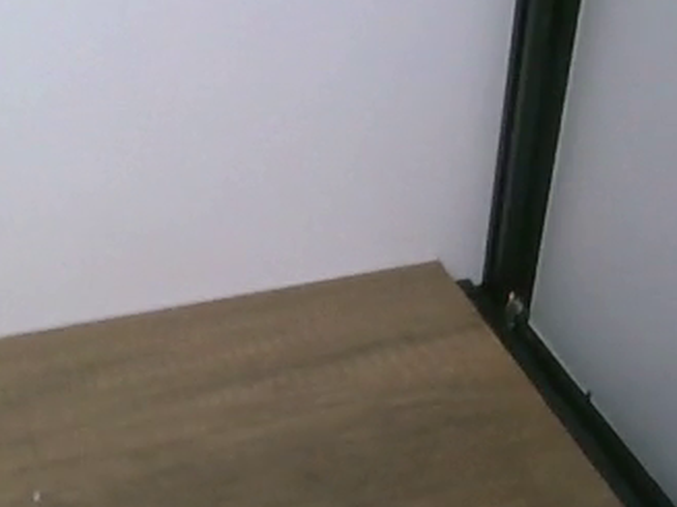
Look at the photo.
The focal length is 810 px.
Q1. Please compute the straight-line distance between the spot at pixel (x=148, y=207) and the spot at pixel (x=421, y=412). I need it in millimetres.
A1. 225 millimetres

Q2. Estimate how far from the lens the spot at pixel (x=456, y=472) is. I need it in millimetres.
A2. 439 millimetres

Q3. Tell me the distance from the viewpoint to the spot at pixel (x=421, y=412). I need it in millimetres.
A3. 482 millimetres

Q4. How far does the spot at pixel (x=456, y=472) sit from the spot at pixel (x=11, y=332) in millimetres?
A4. 325 millimetres

